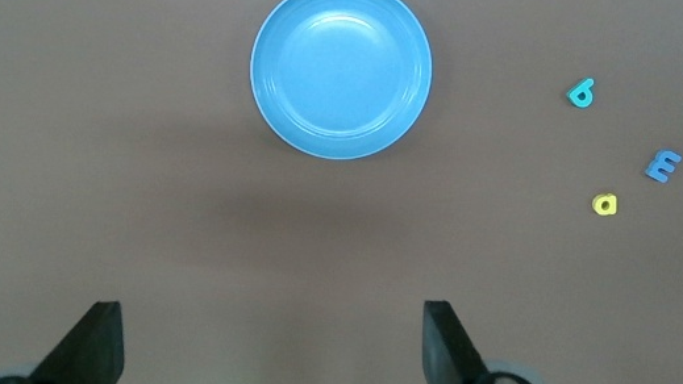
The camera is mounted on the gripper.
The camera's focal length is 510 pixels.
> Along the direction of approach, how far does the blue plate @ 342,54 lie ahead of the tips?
around 416 mm
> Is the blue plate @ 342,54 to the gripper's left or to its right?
right
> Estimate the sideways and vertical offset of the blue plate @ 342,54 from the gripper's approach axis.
50 mm right; 99 mm up
